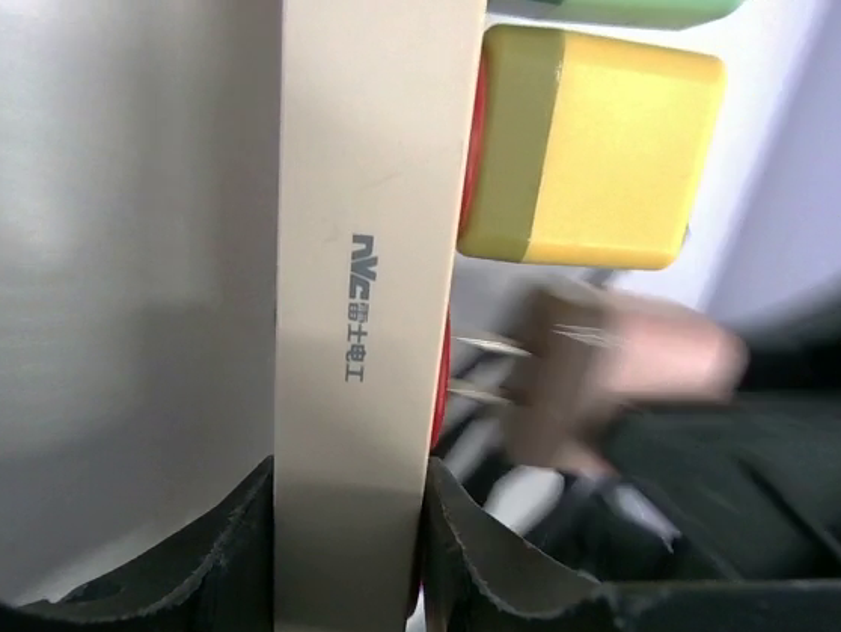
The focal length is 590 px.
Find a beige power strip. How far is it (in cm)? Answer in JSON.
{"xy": [380, 74], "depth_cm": 8.3}
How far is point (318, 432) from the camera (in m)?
0.103
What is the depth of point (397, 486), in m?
0.109
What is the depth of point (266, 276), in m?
0.143
